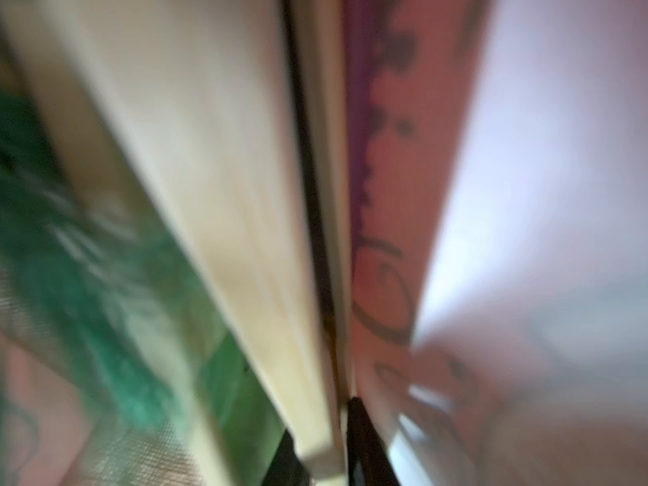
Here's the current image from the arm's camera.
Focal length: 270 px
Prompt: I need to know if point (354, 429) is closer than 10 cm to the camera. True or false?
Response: True

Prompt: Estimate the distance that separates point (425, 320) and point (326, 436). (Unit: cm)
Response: It comes to 4.1 cm.

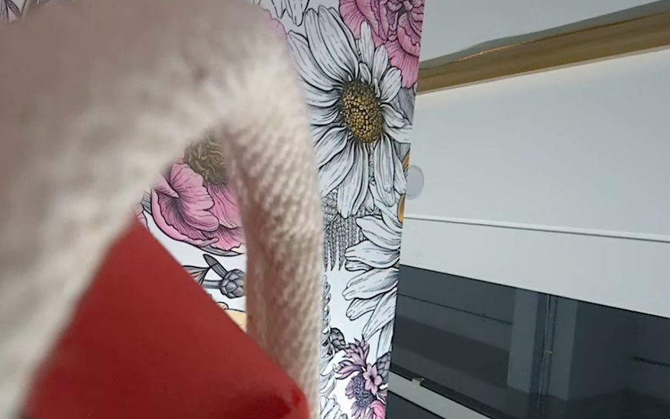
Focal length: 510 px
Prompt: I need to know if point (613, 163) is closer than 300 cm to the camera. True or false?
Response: True

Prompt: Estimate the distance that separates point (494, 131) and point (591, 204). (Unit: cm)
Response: It comes to 46.5 cm.

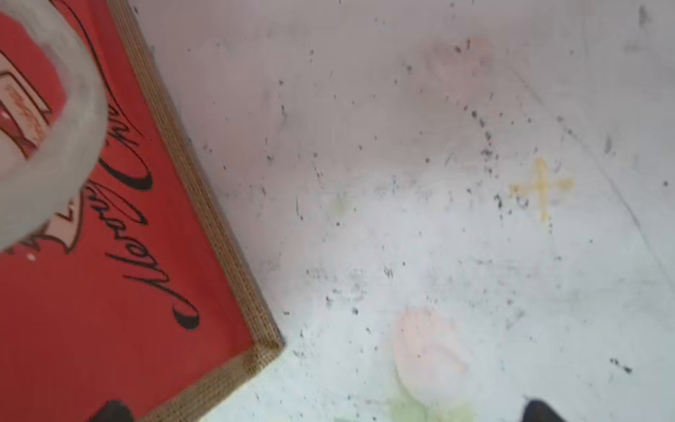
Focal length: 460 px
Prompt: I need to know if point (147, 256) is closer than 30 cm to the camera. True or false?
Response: True

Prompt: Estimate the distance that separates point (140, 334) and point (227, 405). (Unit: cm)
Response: It comes to 9.3 cm.

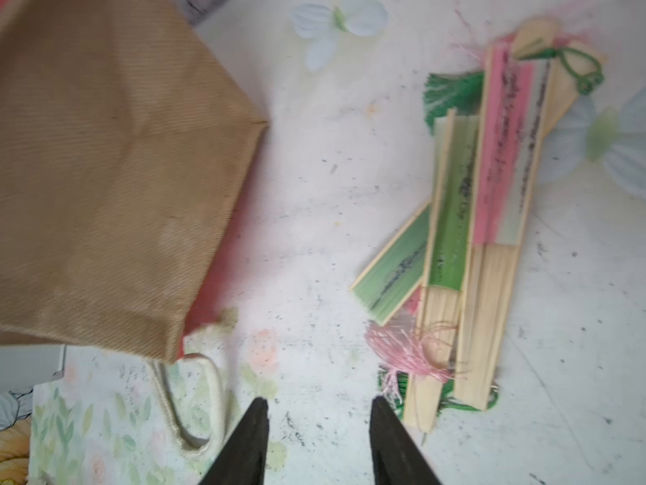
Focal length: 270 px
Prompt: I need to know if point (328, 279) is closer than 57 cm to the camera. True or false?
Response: True

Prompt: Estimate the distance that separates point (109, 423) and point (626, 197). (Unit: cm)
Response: It comes to 66.6 cm.

